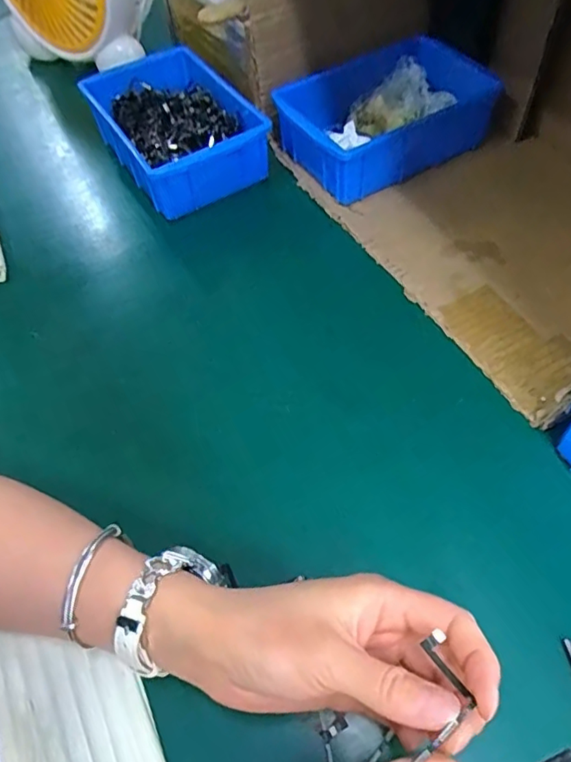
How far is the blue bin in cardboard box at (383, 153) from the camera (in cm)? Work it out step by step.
Edge pixels: (289, 156), (497, 76)
Actual span ≈ 23.1 cm
Span in pixels = √((497 - 289)² + (156 - 76)²) = 223 px
Focal length ≈ 540 px
Distance = focal length × actual span / span in pixels = 540 × 23.1 / 223 = 55.9 cm
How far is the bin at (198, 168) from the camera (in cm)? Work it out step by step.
Edge pixels: (151, 54), (216, 201)
Actual span ≈ 17.1 cm
Span in pixels = √((216 - 151)² + (201 - 54)²) = 161 px
Distance = focal length × actual span / span in pixels = 540 × 17.1 / 161 = 57.4 cm
